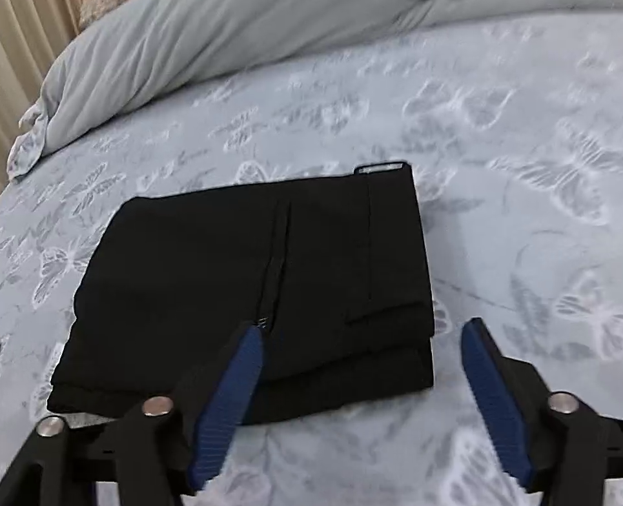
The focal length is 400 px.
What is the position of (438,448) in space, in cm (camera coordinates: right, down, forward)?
(6.6, 10.8, 19.2)

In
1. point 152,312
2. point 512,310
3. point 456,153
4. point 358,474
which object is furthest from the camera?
point 456,153

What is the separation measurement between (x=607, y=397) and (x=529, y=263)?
0.115m

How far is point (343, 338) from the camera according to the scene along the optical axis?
22.0cm

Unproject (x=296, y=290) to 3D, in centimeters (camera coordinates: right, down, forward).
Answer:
(-1.0, 2.4, 25.6)

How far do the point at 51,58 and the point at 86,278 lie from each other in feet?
6.310

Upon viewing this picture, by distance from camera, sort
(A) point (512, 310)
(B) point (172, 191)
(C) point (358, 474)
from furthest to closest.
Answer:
1. (B) point (172, 191)
2. (A) point (512, 310)
3. (C) point (358, 474)

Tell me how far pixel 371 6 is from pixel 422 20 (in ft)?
0.357

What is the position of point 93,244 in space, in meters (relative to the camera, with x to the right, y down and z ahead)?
(-0.282, -0.007, 0.460)

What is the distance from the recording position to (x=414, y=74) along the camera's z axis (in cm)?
53.8

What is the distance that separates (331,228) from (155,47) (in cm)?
64.8

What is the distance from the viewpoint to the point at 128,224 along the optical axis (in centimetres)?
37.5

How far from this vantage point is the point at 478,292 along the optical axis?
25.4 centimetres

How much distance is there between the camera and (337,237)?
0.273m

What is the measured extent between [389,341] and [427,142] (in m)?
0.261

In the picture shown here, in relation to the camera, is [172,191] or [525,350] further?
[172,191]

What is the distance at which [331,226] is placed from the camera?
28.3cm

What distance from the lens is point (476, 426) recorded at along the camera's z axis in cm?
19.3

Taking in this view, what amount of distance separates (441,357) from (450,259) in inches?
3.24

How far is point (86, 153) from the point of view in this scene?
0.728 m

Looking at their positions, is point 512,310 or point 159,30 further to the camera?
point 159,30

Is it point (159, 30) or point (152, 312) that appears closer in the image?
point (152, 312)

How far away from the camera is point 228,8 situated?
63.8 centimetres
